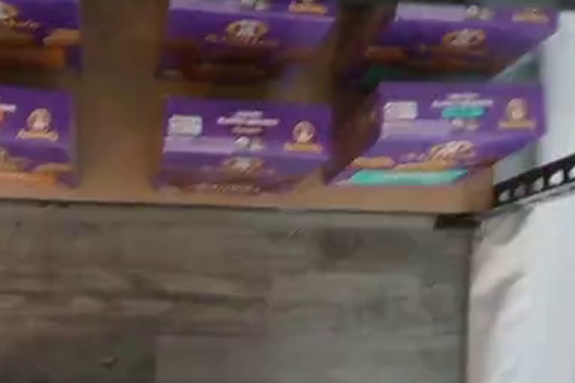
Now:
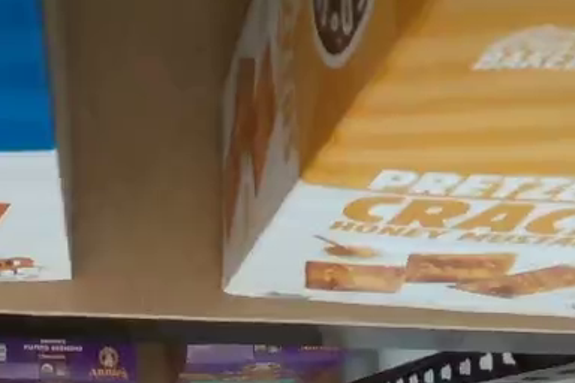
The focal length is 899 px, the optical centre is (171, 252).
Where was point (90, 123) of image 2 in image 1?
out of view
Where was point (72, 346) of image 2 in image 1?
[269, 119]
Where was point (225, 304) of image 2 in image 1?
out of view
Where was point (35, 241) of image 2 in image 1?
out of view
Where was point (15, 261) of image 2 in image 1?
out of view
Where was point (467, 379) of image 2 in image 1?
out of view
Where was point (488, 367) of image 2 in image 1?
out of view
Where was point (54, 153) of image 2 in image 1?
out of view
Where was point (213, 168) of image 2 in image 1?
out of view
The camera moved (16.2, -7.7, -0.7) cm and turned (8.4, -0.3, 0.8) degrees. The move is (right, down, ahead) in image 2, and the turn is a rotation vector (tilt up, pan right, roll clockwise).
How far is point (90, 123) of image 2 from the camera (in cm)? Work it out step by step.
Match in image 1: out of view, so can't triangulate
Depth ≈ 32.1 cm
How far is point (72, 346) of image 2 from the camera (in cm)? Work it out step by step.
Match in image 1: (269, 119)
Lens distortion: small
Corrected for the turn = (269, 119) rotated by (-8.4, 0.3, -0.8) degrees = (272, 250)
Disparity in x = 272 - 72 = 200 px
Pixels from centre = 272 - 171 = 101 px
Depth = (focal length · move right - pixels from centre · move ahead) / disparity = (899 · 16.2 - 101 · (-0.7)) / 200 = (14563.8 - (-70.7)) / 200 = 14634.5 / 200 = 73.2 cm
